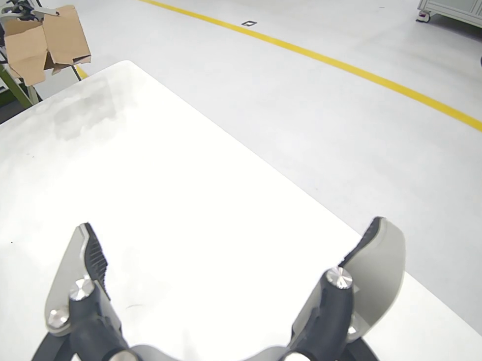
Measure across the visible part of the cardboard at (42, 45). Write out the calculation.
True size ≈ 15.8 cm
Edges: (7, 57), (83, 32)
Size in the image = √((83 - 7)² + (57 - 32)²) = 80 px
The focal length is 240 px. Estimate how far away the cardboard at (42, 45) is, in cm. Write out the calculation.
Distance = focal length · true size / size in the image = 240 · 15.8 / 80 = 47.4 cm
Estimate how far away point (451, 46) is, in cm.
168.9
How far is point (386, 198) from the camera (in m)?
1.037
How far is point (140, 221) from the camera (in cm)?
37.3
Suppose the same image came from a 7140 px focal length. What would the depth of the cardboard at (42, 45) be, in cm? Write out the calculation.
Distance = focal length · true size / size in the image = 7140 · 15.8 / 80 = 1410.2 cm
